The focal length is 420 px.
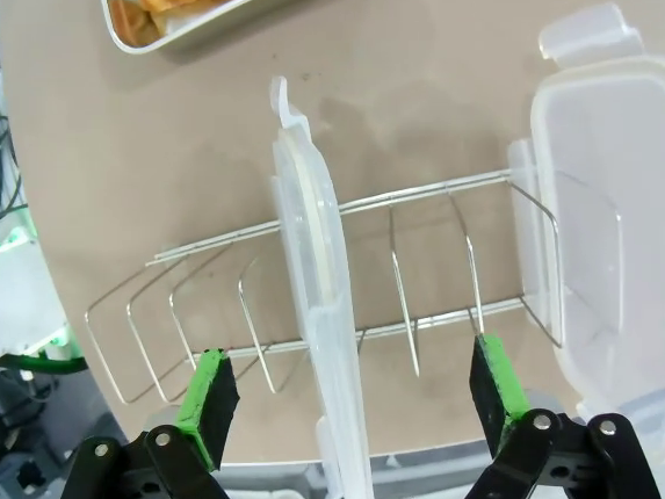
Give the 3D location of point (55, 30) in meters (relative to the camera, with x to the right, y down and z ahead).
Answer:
(-0.247, -0.193, 0.281)

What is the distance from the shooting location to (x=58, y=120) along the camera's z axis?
0.994ft

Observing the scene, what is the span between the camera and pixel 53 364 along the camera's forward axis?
509 mm

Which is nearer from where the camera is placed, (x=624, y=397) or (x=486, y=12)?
(x=624, y=397)

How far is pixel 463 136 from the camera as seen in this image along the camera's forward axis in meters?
0.255

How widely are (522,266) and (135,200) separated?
0.291m

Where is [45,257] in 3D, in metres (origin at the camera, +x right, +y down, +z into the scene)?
(-0.278, 0.007, 0.345)

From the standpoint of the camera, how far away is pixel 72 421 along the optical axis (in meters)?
1.700

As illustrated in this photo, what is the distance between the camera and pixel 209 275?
313 mm

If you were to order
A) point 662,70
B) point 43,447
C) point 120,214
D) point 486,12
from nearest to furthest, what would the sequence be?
1. point 662,70
2. point 486,12
3. point 120,214
4. point 43,447

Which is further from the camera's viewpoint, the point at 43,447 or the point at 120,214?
the point at 43,447

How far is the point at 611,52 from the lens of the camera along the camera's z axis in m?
0.129

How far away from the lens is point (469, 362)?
294 mm

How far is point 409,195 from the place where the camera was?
0.270 metres

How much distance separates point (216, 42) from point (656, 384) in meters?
0.326

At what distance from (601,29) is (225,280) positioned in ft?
0.932

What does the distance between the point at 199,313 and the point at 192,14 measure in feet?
0.749

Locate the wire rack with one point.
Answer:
(438, 262)
